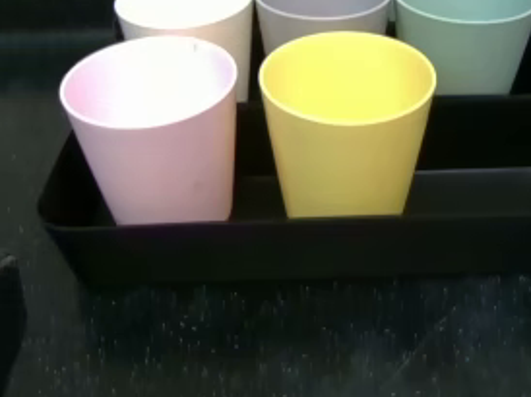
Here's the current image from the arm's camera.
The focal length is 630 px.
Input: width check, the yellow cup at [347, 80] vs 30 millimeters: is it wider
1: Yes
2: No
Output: 1: Yes
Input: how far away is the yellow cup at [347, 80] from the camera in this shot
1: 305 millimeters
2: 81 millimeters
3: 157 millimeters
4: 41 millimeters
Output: 1: 305 millimeters
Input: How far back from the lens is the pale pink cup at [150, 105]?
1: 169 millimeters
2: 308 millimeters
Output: 2: 308 millimeters
